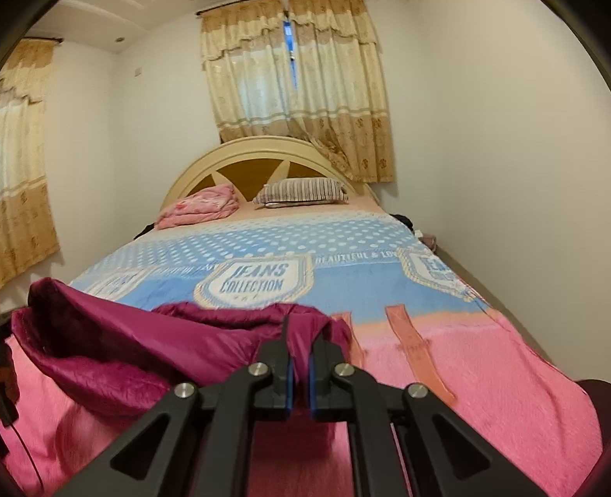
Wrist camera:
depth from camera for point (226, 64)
1.49 m

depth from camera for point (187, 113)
1.68 m

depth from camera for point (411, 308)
0.46 m

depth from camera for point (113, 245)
1.80 m

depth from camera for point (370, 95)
1.55 m

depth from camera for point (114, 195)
1.80 m

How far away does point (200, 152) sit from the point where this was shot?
1.80 m

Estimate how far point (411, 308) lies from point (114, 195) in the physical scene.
2.63 m

